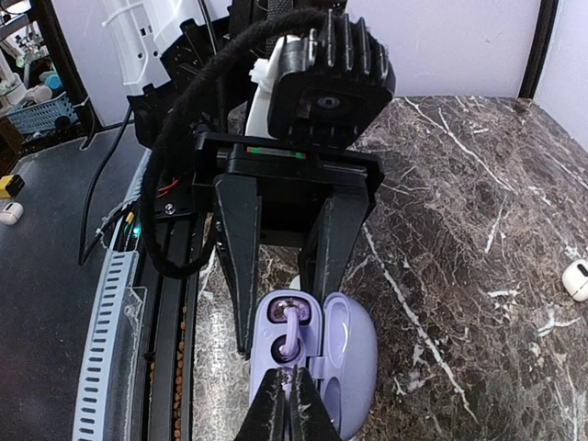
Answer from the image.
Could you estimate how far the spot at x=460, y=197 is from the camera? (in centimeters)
I'd estimate 36.5 cm.

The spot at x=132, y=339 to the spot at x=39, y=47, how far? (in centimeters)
Estimated: 104.5 cm.

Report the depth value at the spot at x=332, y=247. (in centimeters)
I'd say 13.8 cm.

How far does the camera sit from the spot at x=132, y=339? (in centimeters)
Roughly 27.6 cm.

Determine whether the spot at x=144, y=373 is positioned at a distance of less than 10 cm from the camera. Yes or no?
No.

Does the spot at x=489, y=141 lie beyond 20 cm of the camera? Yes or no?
Yes.

